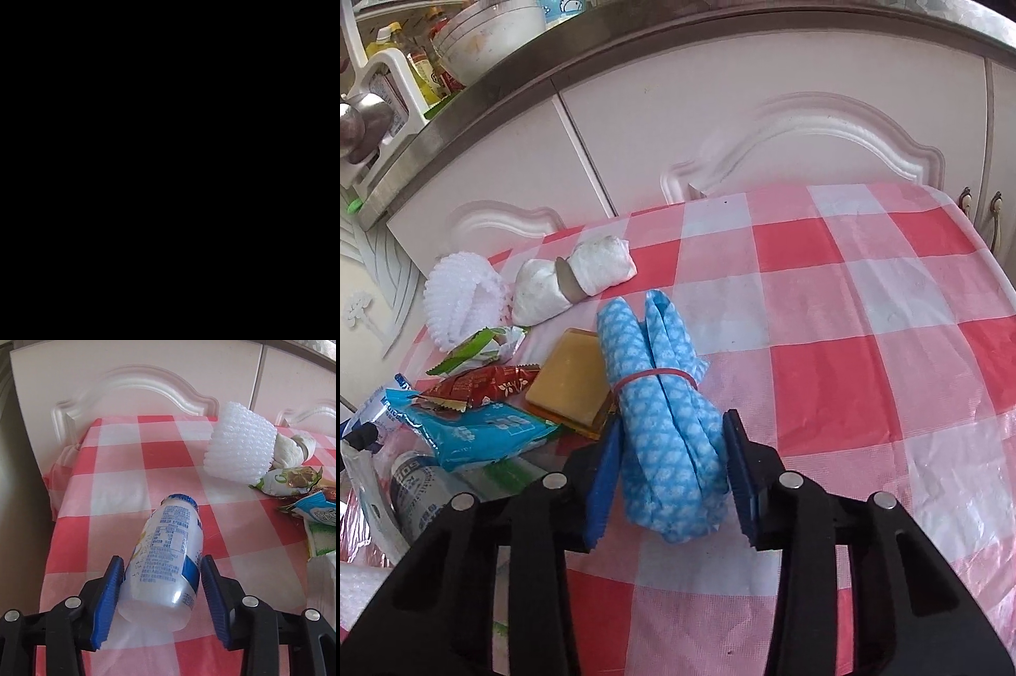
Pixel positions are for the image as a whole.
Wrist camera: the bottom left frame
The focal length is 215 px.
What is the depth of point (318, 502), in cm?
13.6
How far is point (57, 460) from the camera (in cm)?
34.6
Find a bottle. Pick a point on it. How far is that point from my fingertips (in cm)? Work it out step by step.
Where the fingertips would meet: at (164, 563), depth ≈ 13.1 cm
Bottle: at (164, 561), depth ≈ 10.0 cm
Forward = object depth - fingertip depth = 10.0 - 13.1 = -3.1 cm
Right of the fingertips ≈ 0.0 cm
Down from the fingertips ≈ -0.9 cm
Total distance = sqrt(forward^2 + right^2 + down^2) = sqrt((-3.1)^2 + 0.0^2 + (-0.9)^2) = 3.2 cm
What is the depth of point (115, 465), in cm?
23.3
